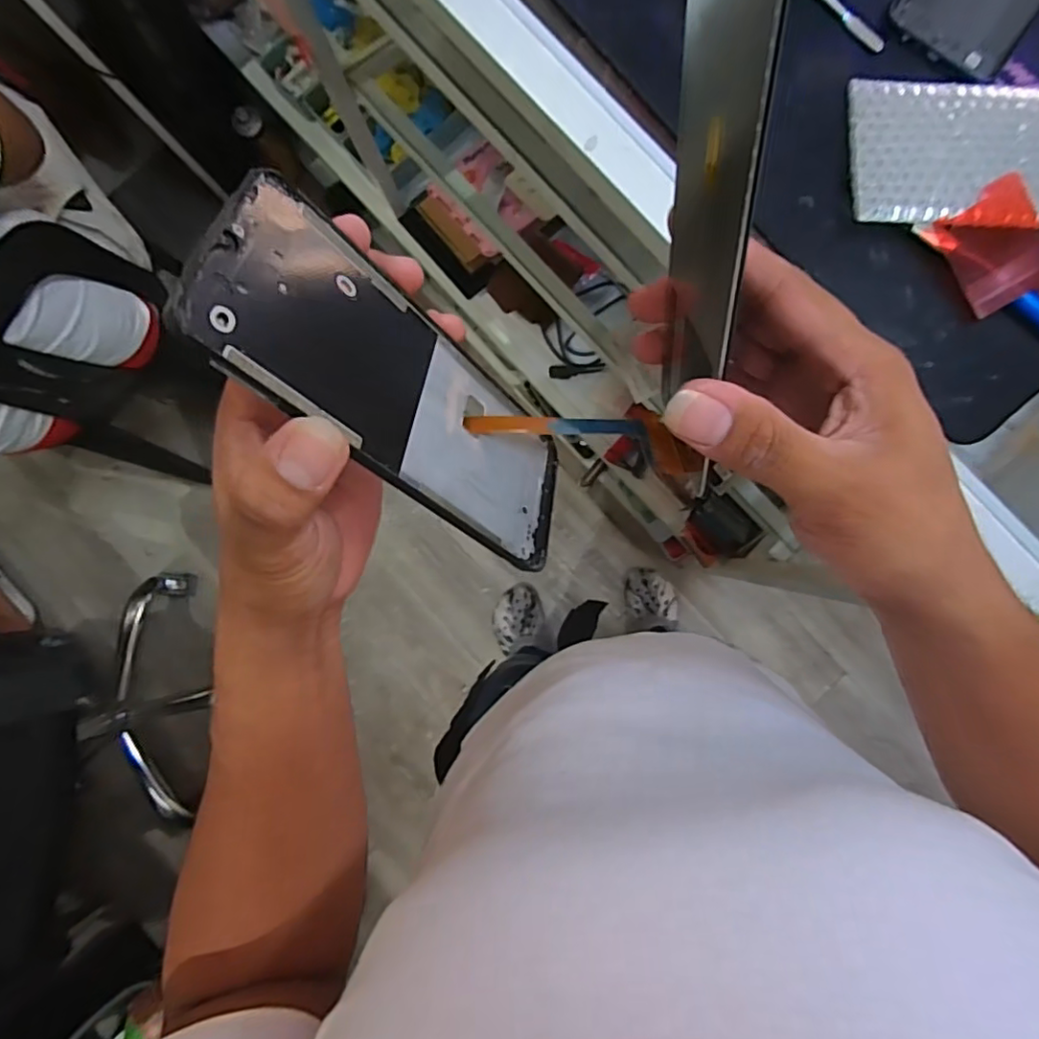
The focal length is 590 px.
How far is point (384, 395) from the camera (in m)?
0.219
